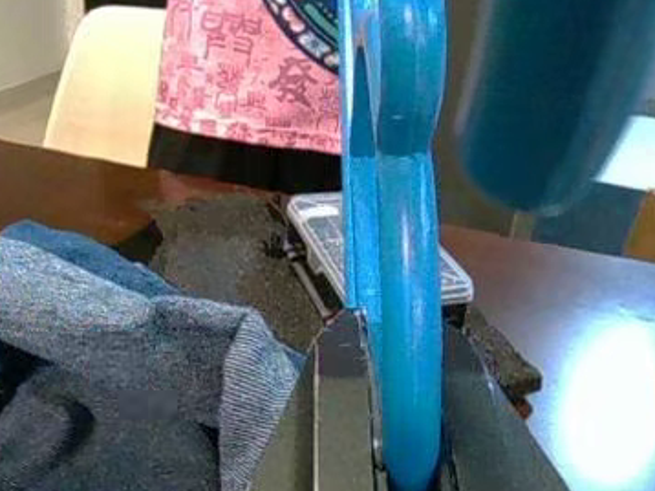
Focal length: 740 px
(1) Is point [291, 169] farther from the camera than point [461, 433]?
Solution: Yes.
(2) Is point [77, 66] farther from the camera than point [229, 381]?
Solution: Yes.
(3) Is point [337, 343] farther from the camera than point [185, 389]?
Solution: No.
